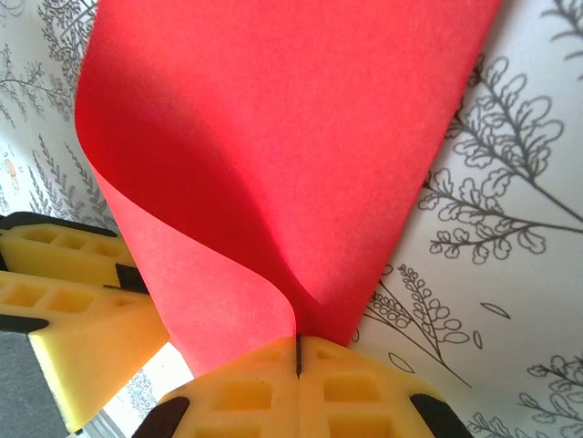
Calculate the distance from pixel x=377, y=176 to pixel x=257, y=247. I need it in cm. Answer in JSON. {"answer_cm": 3.7}
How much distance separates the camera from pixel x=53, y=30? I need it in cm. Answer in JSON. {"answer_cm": 13.0}
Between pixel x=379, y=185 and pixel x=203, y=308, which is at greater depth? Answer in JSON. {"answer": "pixel x=203, y=308"}
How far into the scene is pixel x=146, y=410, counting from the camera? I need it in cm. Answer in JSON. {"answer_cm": 21.8}
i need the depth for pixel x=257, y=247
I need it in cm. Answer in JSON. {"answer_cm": 8.9}
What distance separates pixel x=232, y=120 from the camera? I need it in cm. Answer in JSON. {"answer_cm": 8.1}
